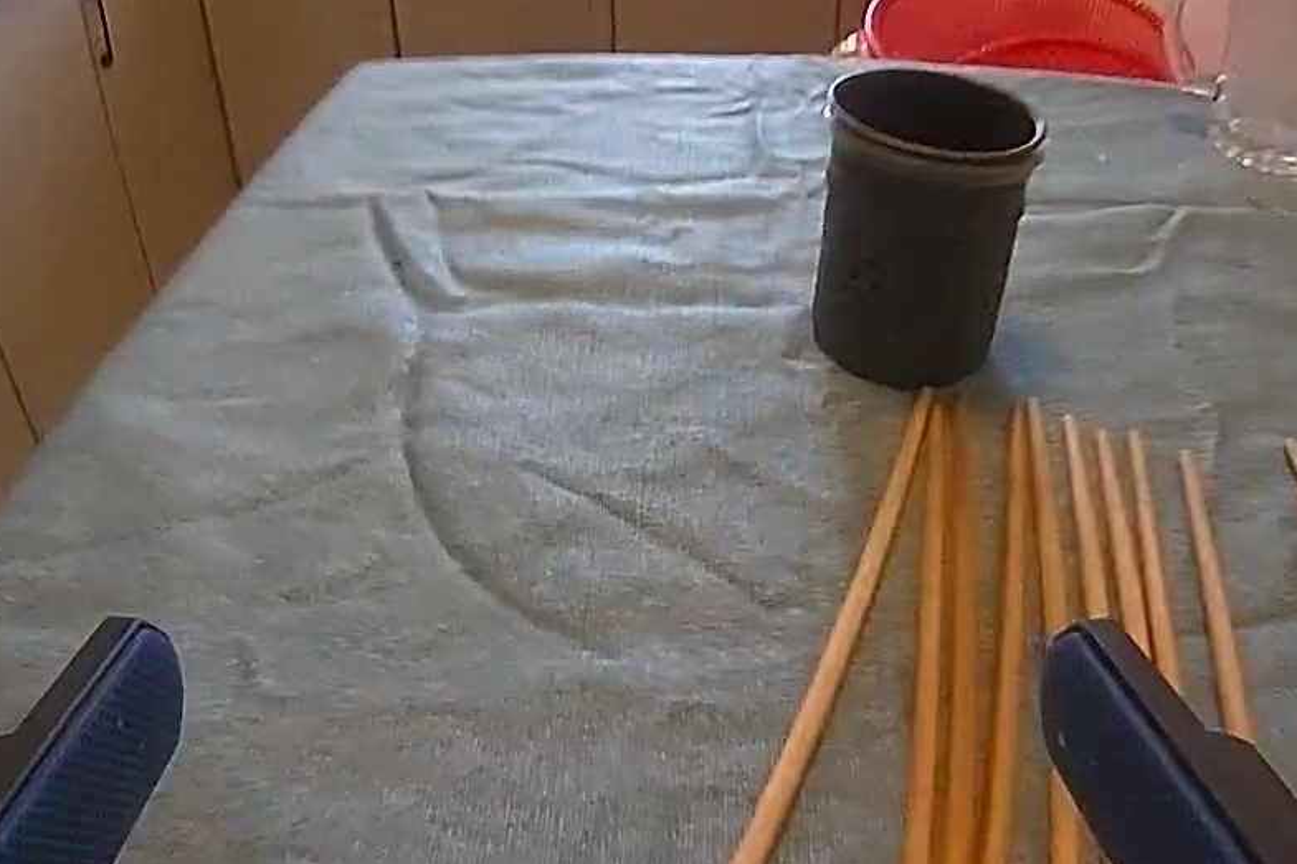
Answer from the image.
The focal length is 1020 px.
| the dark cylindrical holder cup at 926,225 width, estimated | 7.2 centimeters |
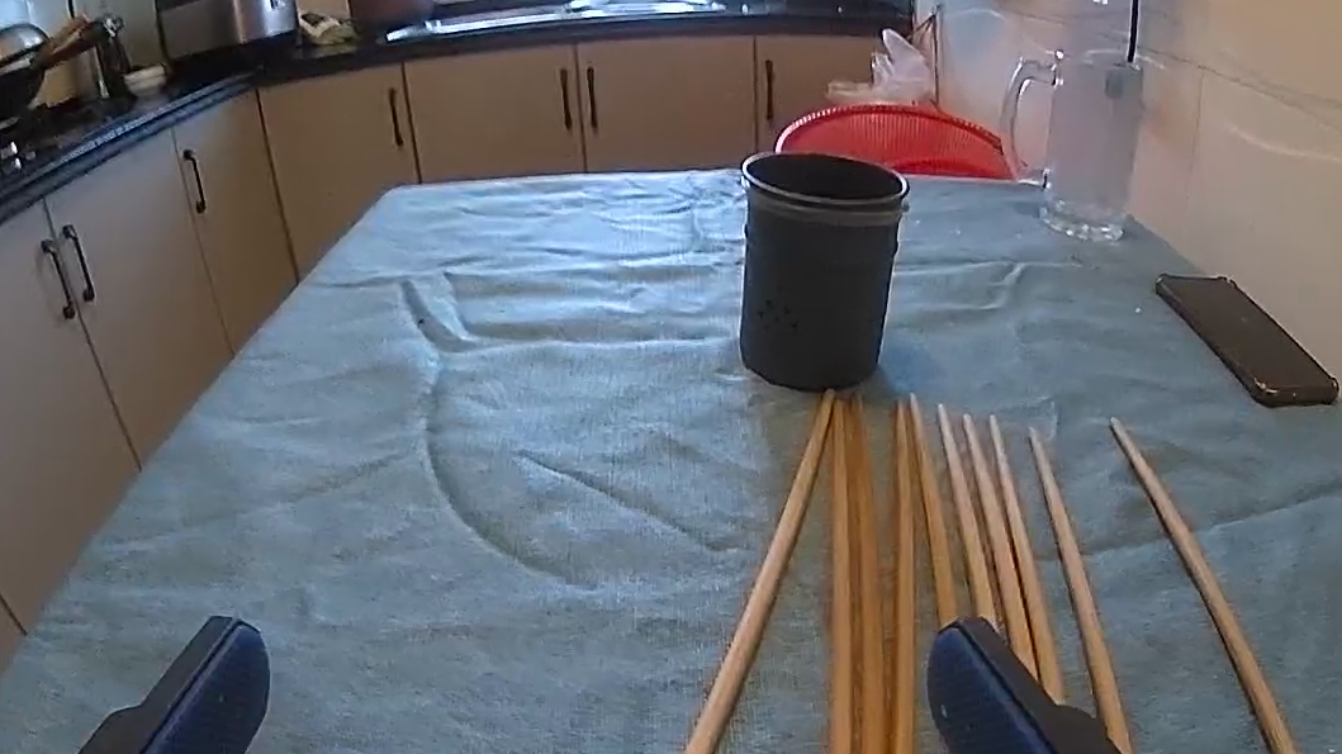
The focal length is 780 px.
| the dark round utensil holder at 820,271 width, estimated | 7.3 centimeters |
